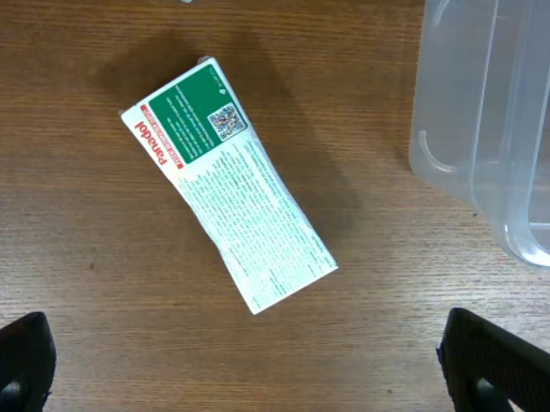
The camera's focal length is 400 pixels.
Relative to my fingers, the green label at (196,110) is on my left.
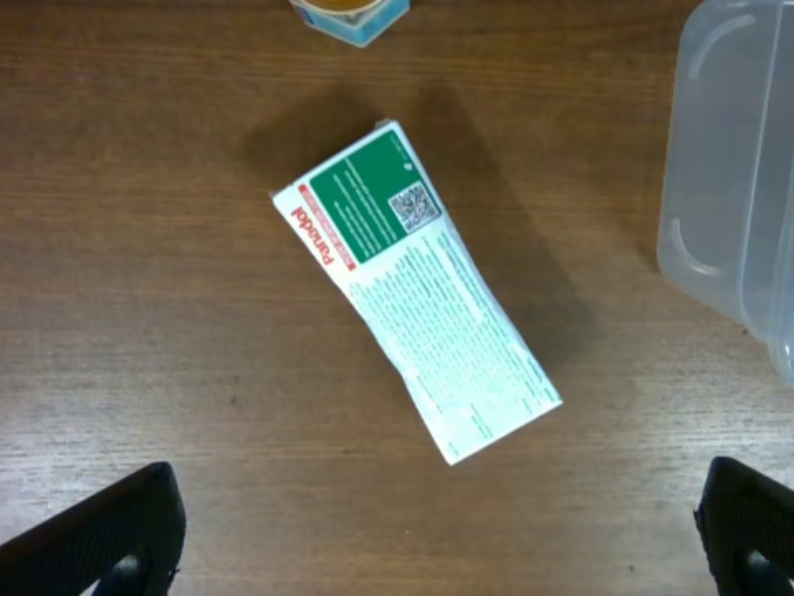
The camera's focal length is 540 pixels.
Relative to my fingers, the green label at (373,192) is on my left.
